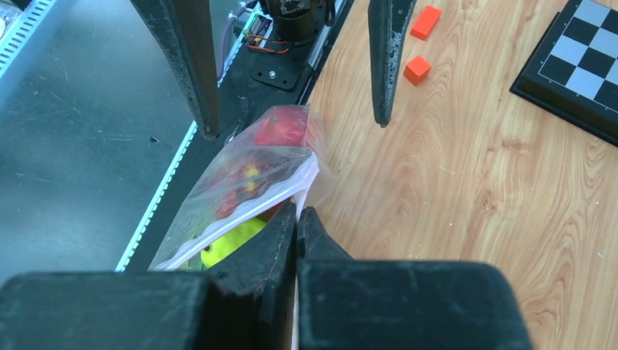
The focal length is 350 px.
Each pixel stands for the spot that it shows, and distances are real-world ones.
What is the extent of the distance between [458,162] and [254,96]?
297 mm

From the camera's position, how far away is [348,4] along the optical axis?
0.539 metres

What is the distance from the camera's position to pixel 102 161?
0.493 m

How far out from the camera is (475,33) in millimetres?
505

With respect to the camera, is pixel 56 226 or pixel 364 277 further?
pixel 56 226

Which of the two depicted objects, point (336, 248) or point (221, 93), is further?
point (221, 93)

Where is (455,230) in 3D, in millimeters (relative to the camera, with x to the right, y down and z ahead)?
(183, 69, 428)

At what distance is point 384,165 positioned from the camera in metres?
0.459

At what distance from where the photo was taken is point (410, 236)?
43.0cm

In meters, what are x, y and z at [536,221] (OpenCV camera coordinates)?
(0.282, 0.058, 0.422)

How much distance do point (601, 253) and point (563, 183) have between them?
92 millimetres

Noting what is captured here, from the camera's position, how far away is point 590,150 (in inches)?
17.40

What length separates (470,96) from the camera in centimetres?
47.7

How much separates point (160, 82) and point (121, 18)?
0.152m

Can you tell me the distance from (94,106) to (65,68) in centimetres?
9.4

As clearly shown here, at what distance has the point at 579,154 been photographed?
0.441m

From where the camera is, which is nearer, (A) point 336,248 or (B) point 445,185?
(A) point 336,248
